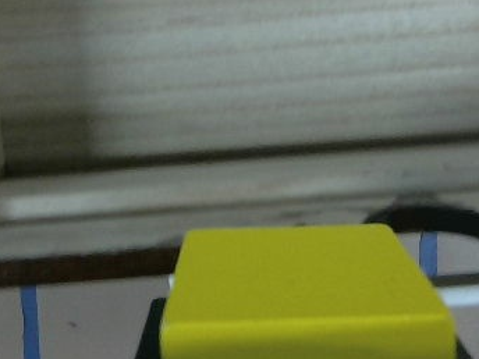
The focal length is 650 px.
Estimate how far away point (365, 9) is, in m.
0.260
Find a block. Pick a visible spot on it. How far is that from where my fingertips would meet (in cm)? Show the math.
Where the fingertips would meet: pixel (290, 331), depth ≈ 16.0 cm
Block: pixel (307, 334), depth ≈ 10.7 cm
Forward = object depth - fingertip depth = 10.7 - 16.0 = -5.3 cm
Right of the fingertips ≈ -0.1 cm
Down from the fingertips ≈ -1.8 cm
Total distance = sqrt(forward^2 + right^2 + down^2) = sqrt((-5.3)^2 + (-0.1)^2 + (-1.8)^2) = 5.6 cm
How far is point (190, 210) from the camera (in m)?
0.230
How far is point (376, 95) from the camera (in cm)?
26.3
